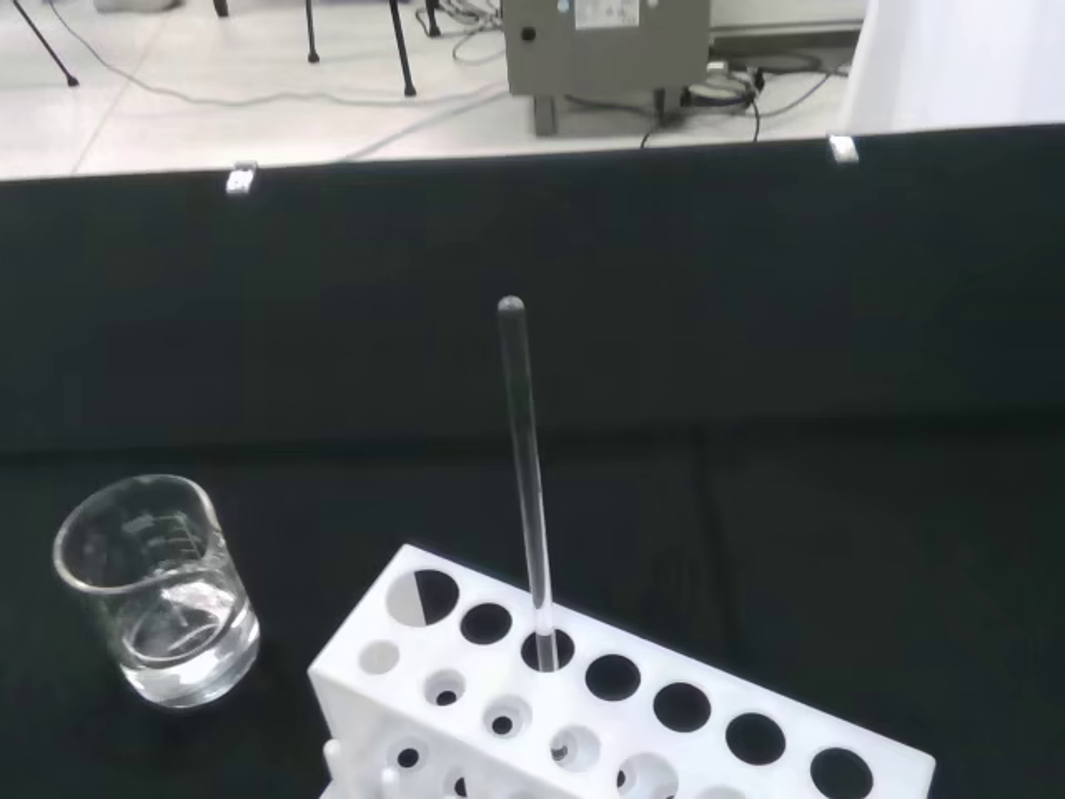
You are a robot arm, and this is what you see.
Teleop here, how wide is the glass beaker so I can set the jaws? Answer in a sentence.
To fit around the glass beaker, the fingers should spread 6.3 cm.
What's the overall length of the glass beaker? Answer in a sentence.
In real life, the glass beaker is about 11.3 cm long.
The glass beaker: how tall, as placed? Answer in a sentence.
The glass beaker stands 9.8 cm high.
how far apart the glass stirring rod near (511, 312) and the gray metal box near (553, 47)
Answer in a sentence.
distance from the glass stirring rod near (511, 312) to the gray metal box near (553, 47) is roughly 204.0 cm
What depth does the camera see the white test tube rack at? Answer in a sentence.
Relative to the camera, the white test tube rack sits at a depth of 39.8 cm.
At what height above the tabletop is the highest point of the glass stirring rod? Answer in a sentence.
Measured up from the tabletop, the highest point of the glass stirring rod is at 24.5 cm.
